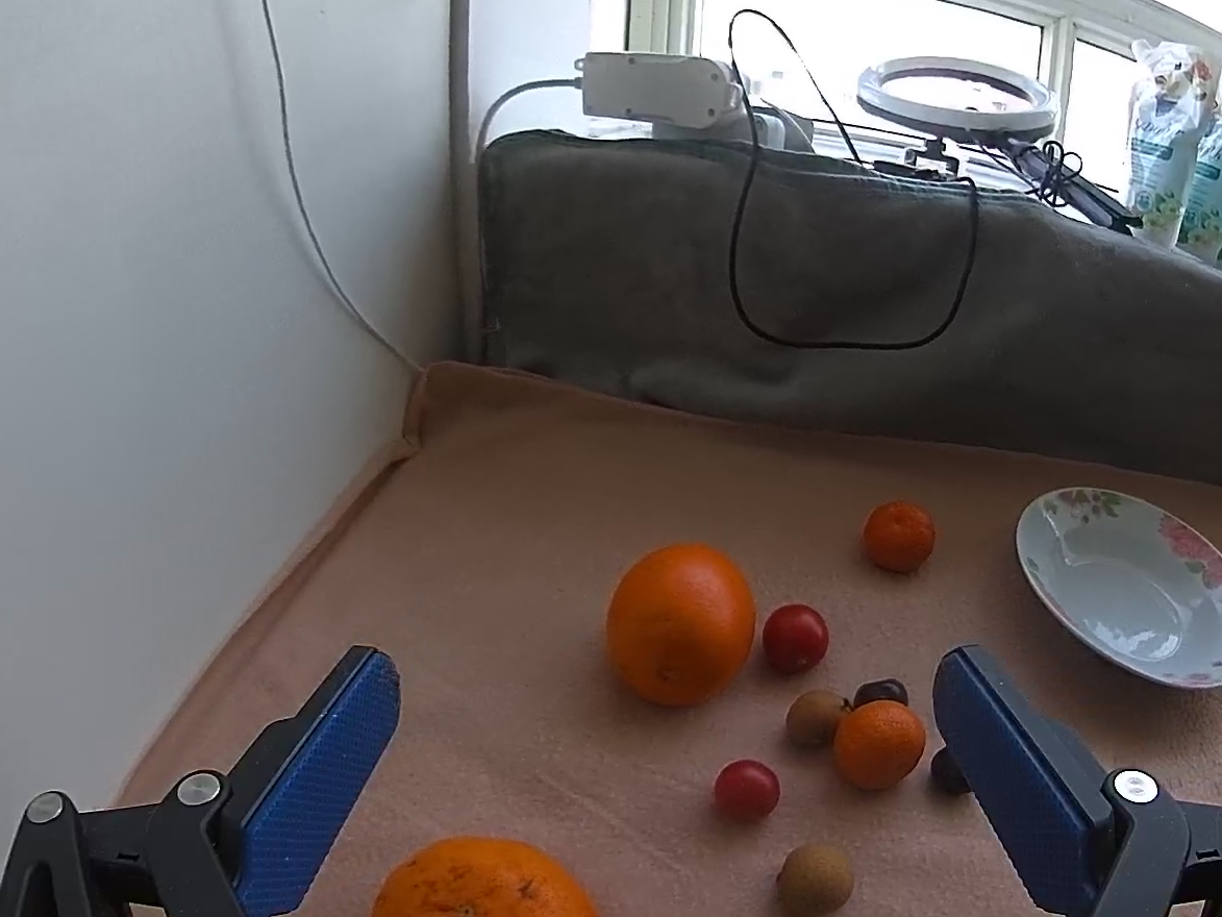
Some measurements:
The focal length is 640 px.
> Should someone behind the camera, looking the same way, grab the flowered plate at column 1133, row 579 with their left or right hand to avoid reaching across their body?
Right
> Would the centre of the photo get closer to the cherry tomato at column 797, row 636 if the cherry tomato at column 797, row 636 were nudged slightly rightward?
No
